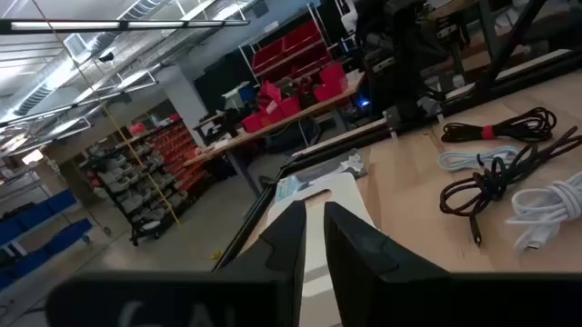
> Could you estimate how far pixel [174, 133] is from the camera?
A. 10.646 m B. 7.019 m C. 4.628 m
C. 4.628 m
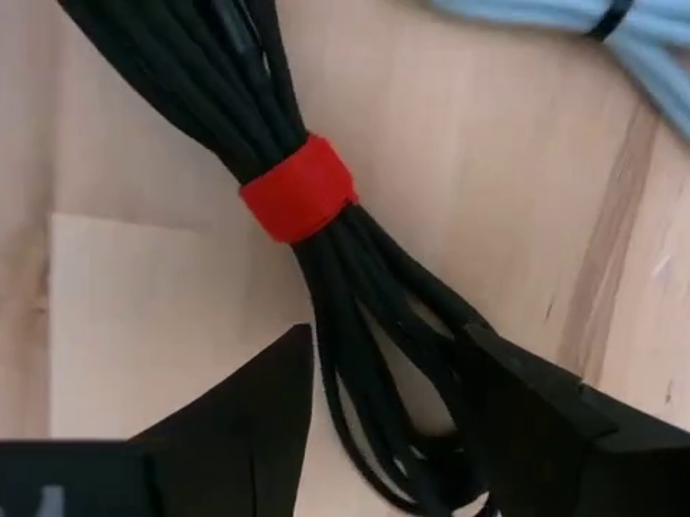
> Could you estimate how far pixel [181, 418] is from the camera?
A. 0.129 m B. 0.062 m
B. 0.062 m
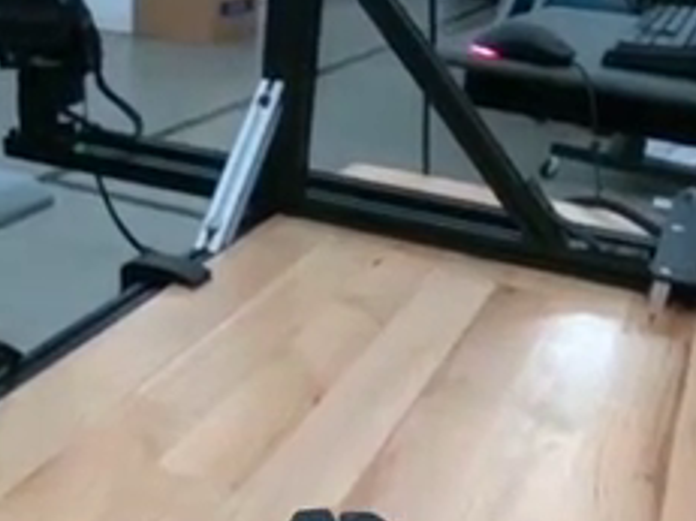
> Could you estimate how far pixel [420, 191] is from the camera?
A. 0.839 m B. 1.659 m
A. 0.839 m
